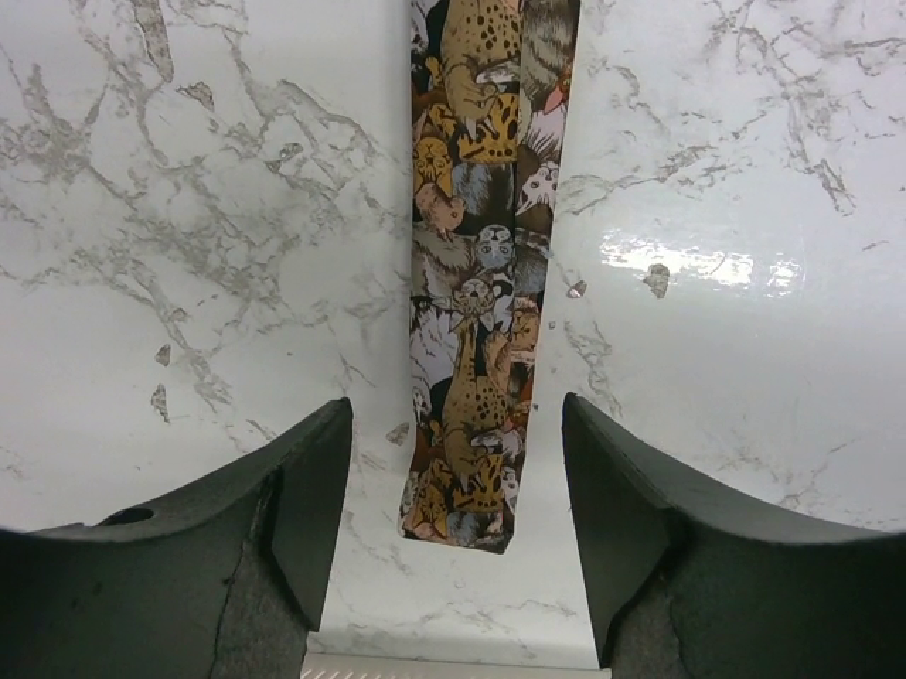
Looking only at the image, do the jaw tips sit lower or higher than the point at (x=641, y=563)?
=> higher
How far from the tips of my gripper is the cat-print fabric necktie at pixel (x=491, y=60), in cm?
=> 9.3
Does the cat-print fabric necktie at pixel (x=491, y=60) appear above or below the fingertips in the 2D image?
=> above
